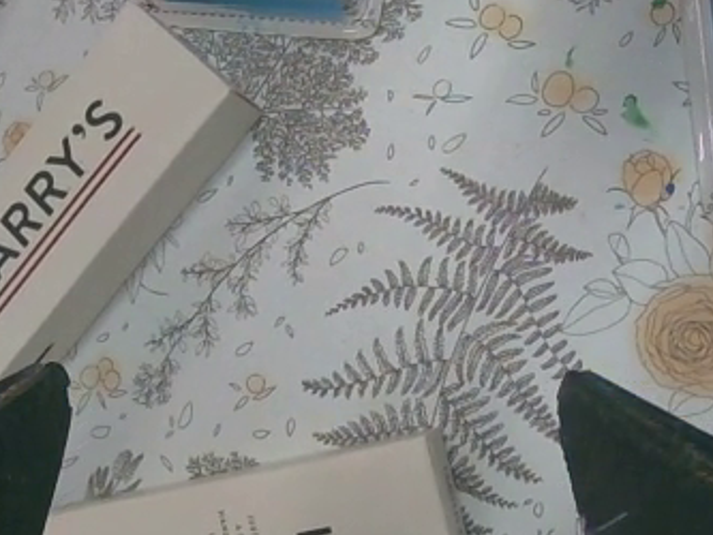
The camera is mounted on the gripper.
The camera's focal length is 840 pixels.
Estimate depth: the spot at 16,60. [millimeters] 358 mm
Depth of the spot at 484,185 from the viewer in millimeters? 308 mm
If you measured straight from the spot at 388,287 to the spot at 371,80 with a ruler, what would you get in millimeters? 79 mm
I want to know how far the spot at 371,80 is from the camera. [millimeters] 320 mm
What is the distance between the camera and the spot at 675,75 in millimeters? 295 mm
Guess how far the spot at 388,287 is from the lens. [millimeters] 314 mm
